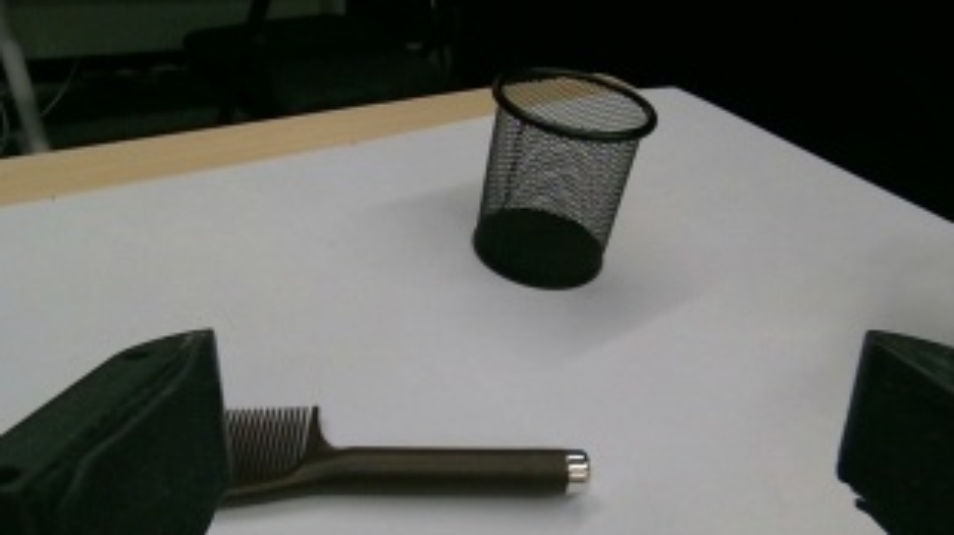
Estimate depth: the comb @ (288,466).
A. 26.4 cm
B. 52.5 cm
A.
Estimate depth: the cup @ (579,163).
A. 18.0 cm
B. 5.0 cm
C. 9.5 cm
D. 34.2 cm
D.
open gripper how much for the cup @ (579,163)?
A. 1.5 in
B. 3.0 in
B.
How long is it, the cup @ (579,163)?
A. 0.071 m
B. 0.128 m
B.
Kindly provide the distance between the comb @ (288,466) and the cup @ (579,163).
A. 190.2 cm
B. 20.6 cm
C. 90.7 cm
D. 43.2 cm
B.
